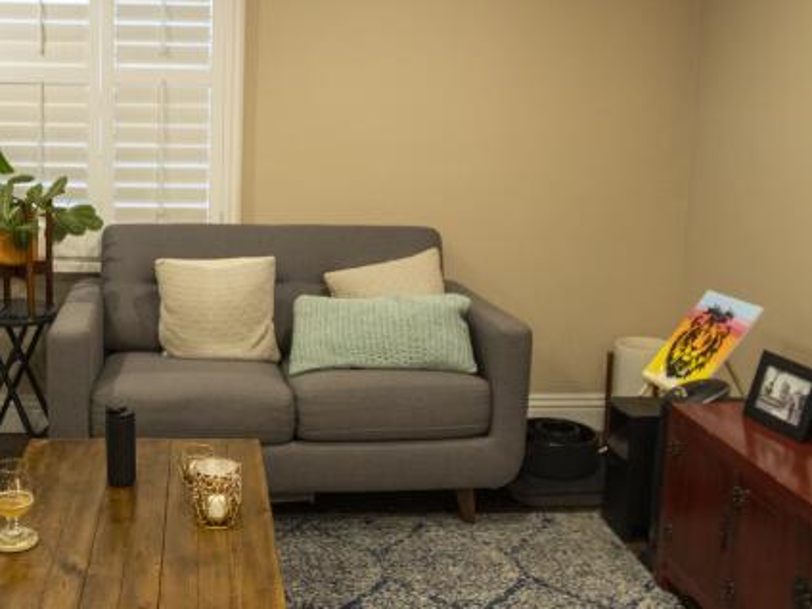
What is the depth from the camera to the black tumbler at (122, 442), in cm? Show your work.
Edge pixels: (120, 406), (120, 489)
Real size across the line of sight ~ 20.7 cm
Size in the image = 489 - 406 = 83 px
Focal length ~ 1040 px
Distance from the camera = focal length * real size / size in the image = 1040 * 20.7 / 83 = 259.4 cm
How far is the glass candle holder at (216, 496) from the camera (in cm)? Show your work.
Edge pixels: (213, 454), (213, 527)
Real size across the line of sight ~ 17.0 cm
Size in the image = 527 - 454 = 73 px
Distance from the camera = focal length * real size / size in the image = 1040 * 17.0 / 73 = 242.2 cm
